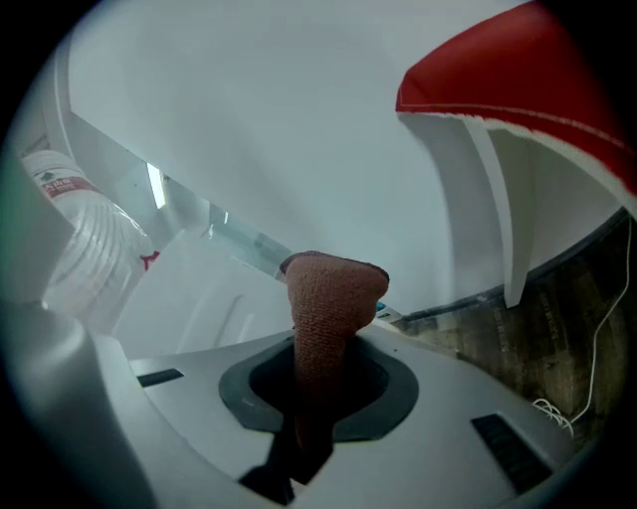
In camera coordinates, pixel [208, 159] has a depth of 227mm.
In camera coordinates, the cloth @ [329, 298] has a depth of 79mm.
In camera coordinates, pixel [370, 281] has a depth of 85mm.
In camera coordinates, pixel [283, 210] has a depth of 298mm.
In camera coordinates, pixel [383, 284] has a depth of 89mm.
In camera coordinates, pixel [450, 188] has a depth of 181mm.
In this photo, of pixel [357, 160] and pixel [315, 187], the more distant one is pixel [315, 187].
